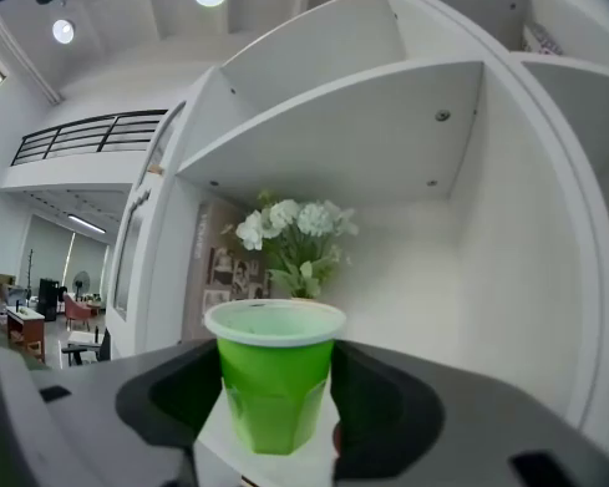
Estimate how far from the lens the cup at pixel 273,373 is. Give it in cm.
6.6 cm
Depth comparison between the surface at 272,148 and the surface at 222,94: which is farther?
the surface at 222,94
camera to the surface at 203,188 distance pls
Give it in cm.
29.1 cm
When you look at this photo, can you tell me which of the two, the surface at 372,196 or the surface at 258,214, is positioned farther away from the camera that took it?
the surface at 372,196
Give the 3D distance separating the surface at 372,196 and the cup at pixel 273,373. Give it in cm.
30.2 cm
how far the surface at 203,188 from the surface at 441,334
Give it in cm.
45.2 cm
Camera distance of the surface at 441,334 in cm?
24.4 cm
